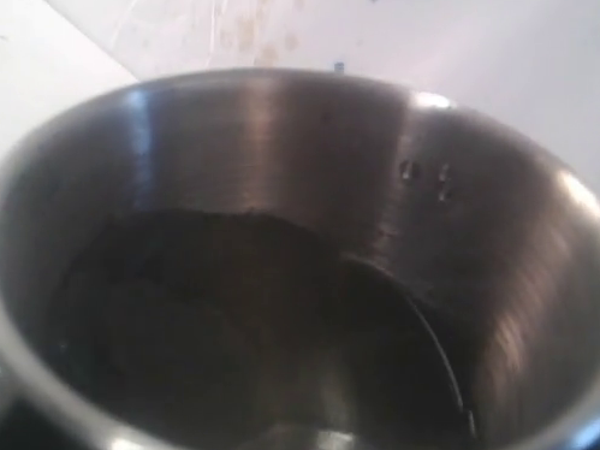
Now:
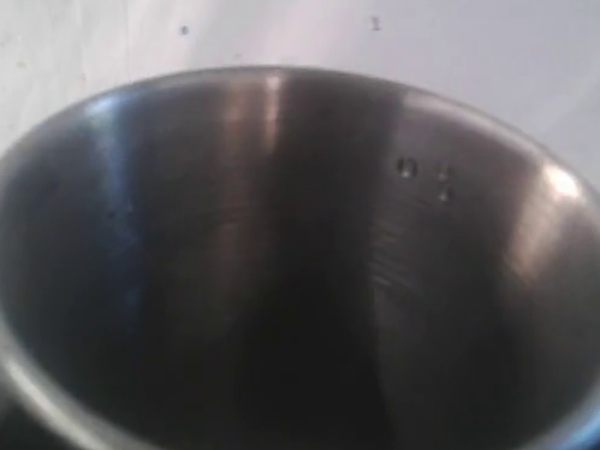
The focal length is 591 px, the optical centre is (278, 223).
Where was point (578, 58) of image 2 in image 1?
out of view
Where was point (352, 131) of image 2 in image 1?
moved
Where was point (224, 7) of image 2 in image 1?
out of view
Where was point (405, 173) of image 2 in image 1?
moved
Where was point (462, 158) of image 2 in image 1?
moved
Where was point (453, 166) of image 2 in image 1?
moved
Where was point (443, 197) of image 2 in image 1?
moved
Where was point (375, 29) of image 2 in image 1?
out of view
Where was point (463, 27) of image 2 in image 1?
out of view
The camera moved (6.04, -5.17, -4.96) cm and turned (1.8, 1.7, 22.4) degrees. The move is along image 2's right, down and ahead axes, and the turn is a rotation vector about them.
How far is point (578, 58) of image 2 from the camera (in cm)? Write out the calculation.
In image 1: out of view, so can't triangulate
Estimated depth ≈ 37.6 cm
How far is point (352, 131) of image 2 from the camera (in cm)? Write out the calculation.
In image 1: it moved, so can't triangulate
Estimated depth ≈ 12.2 cm
